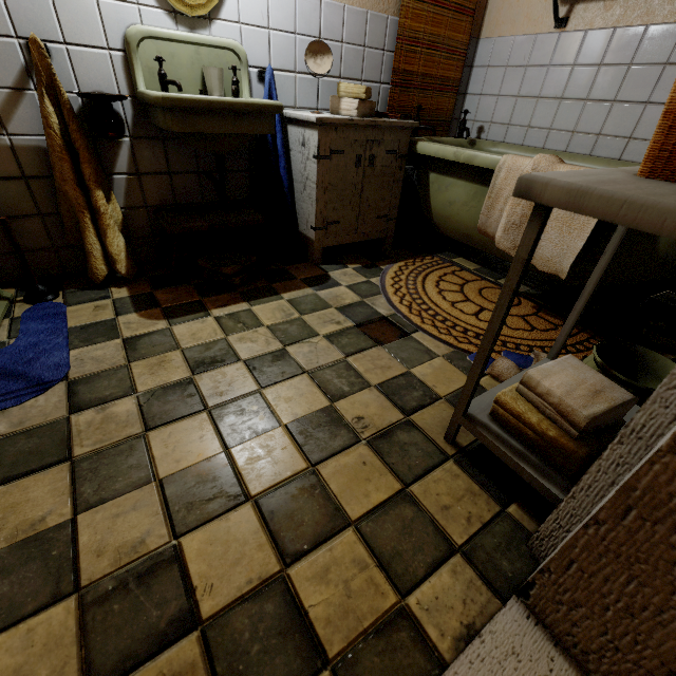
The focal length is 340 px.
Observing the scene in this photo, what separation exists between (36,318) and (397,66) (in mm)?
2812

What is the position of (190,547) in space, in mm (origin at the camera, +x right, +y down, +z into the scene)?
(-384, 546, 881)

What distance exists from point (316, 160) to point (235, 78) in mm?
597

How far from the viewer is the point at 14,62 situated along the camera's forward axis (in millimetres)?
1516

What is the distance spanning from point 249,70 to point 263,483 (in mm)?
2284

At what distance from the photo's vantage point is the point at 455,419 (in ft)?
3.78

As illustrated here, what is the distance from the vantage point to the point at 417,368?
155 cm

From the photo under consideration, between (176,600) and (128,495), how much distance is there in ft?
1.11

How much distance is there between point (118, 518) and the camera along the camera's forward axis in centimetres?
93

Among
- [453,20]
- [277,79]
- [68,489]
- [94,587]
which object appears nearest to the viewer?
[94,587]

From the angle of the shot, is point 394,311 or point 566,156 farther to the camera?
point 566,156

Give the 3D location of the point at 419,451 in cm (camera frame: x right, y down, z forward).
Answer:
(29, 40, 118)

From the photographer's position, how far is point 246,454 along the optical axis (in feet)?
3.67

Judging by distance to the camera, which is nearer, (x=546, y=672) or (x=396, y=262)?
(x=546, y=672)

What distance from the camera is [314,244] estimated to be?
233 centimetres

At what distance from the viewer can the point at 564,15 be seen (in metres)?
2.28

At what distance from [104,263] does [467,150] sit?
7.23 feet

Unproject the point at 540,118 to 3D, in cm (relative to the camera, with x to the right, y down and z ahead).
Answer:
(153, -166, 255)

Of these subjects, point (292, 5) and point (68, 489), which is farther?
point (292, 5)

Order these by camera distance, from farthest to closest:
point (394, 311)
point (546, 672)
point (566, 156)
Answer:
point (566, 156), point (394, 311), point (546, 672)

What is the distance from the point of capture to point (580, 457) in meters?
0.90

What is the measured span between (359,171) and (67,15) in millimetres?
1585

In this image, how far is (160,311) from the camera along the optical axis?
179 centimetres
